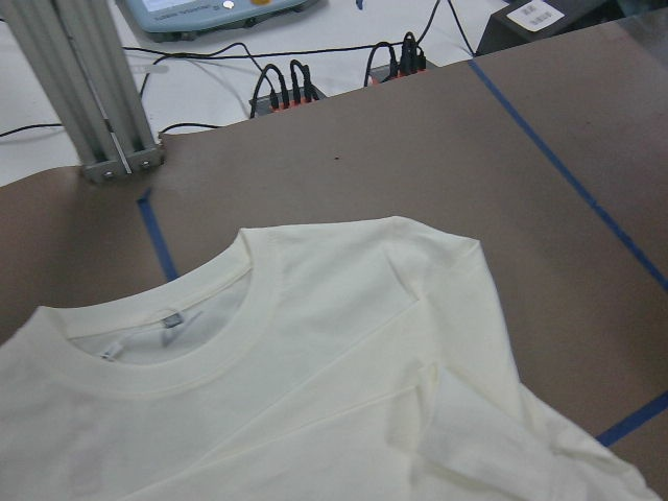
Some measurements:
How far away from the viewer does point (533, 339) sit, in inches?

16.1 in.

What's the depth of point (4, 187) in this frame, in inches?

20.2 in.

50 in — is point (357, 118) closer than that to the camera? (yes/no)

Yes.

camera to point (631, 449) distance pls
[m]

0.362 m.

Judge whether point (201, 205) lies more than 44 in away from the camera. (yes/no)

No.

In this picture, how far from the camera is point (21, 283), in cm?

45.9 cm.

